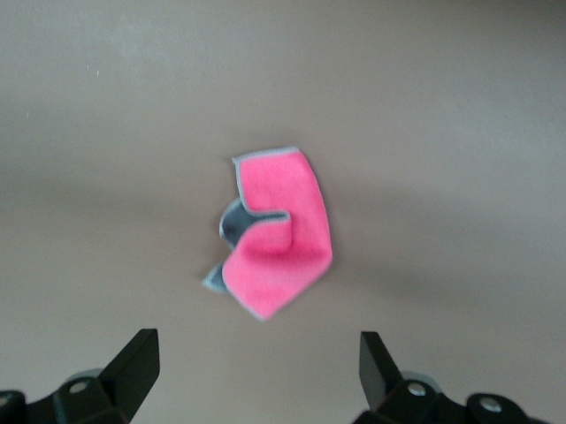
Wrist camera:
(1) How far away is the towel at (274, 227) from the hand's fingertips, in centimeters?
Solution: Something like 24.7 cm.
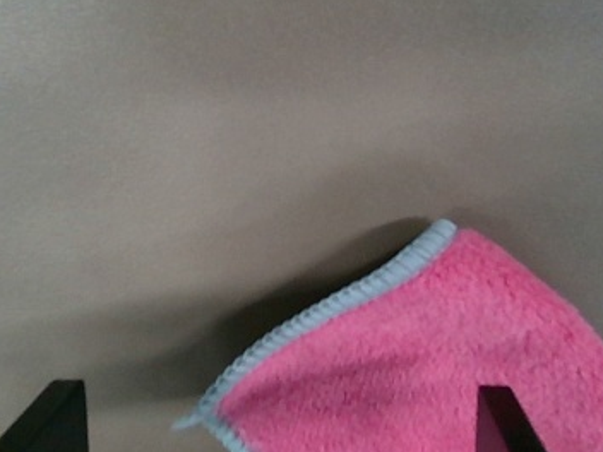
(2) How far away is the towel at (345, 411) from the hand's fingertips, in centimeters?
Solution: Something like 1.6 cm.
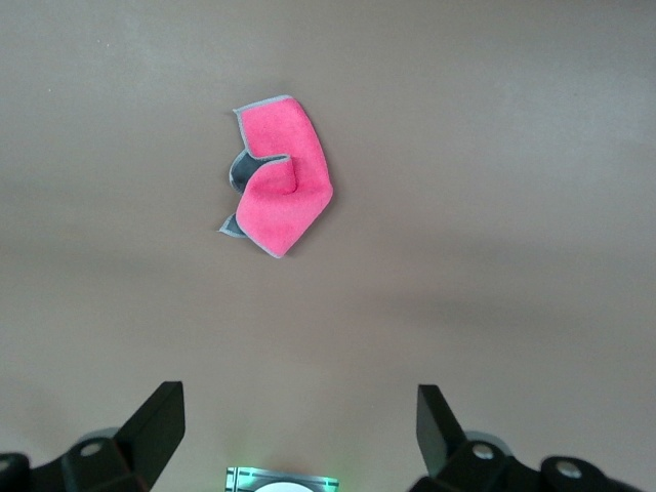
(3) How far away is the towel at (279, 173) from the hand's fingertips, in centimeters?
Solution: Something like 40.1 cm.
